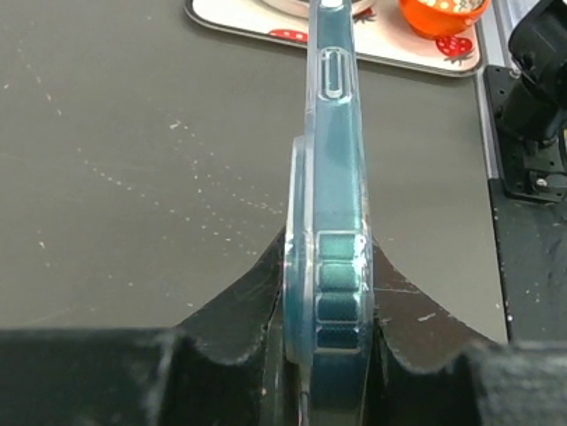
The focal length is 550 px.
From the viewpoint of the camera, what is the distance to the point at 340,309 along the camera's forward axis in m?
0.08

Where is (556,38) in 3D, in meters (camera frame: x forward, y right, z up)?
(0.453, 0.241, 0.153)

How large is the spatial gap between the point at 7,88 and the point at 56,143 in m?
0.09

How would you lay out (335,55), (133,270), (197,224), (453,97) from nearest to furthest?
(335,55) → (133,270) → (197,224) → (453,97)

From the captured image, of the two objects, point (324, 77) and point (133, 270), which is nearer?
point (324, 77)

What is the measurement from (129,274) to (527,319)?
12.59 inches

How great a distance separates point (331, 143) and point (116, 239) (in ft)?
1.24

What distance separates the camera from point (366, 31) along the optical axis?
0.64 metres

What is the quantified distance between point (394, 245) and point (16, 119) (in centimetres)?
35.9

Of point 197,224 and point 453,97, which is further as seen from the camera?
point 453,97

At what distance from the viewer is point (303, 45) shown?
0.60 metres

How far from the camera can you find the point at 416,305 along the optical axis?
9.1cm

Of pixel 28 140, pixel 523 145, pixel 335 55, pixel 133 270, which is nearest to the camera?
pixel 335 55

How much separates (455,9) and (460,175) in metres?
0.25

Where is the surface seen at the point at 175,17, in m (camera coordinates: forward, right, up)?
(0.620, -0.124, 0.225)

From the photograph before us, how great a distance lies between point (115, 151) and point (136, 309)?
0.16 metres

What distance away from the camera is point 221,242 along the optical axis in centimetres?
45.4

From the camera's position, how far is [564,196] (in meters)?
0.52

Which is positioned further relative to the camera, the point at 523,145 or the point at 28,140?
the point at 523,145

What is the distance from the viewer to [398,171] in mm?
523

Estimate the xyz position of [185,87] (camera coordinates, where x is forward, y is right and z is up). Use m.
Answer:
(0.555, -0.100, 0.128)

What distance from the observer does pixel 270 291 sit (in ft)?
0.32

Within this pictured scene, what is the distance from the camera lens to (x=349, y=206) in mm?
84
